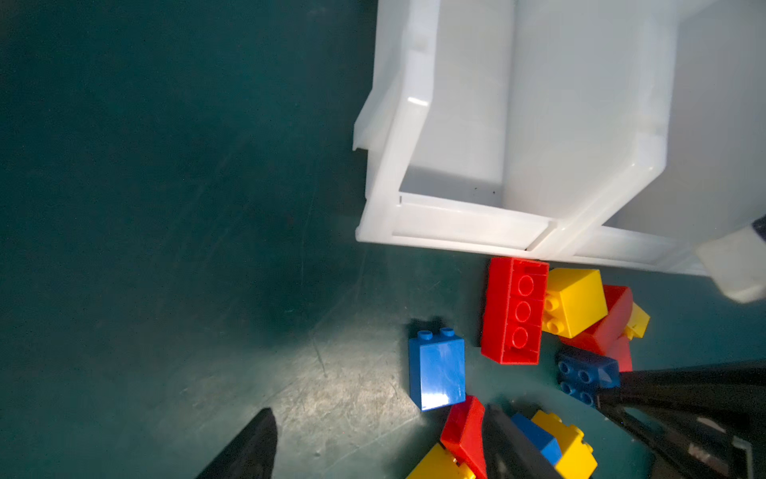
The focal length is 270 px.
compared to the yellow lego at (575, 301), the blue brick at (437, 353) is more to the left in this shot.
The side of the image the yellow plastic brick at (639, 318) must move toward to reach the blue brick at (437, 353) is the left.
